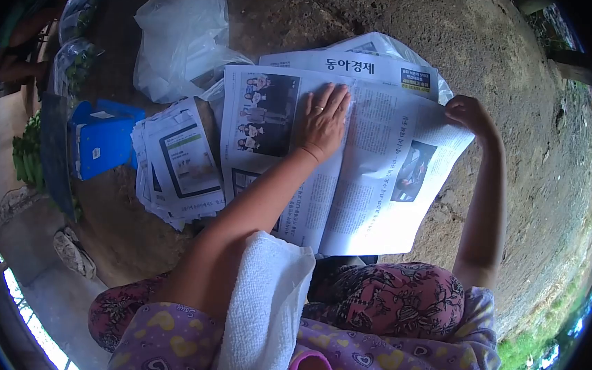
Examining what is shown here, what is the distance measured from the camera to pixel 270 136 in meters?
0.42

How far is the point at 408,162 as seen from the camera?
383 millimetres

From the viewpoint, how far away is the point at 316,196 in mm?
442

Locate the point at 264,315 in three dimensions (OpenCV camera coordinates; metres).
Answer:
(-0.026, 0.113, 0.159)

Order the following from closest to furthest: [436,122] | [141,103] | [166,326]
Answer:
[166,326] → [436,122] → [141,103]

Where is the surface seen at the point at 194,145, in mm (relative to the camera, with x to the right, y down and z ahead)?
(-251, -98, 480)

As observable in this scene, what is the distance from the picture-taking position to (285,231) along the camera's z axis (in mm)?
462

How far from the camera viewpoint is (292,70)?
1.271ft

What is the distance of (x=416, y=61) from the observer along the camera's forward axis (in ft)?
1.15

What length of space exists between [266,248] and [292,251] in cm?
7.5

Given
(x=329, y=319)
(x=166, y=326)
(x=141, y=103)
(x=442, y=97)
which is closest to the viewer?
(x=166, y=326)

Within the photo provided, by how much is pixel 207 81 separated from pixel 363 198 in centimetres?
42.9

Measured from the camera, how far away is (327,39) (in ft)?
1.29

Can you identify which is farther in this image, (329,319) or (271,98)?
(271,98)

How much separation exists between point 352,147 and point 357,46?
21.5 cm

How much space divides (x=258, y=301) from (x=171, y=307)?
0.272ft

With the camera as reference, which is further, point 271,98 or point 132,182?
point 132,182

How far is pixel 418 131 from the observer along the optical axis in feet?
1.14

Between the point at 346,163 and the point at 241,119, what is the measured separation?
23.6 centimetres

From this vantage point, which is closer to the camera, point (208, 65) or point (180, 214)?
point (208, 65)

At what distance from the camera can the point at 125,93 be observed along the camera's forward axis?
48.3cm

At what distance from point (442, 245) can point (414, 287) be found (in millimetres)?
454

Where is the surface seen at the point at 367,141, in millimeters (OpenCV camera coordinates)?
(138, -84, 390)
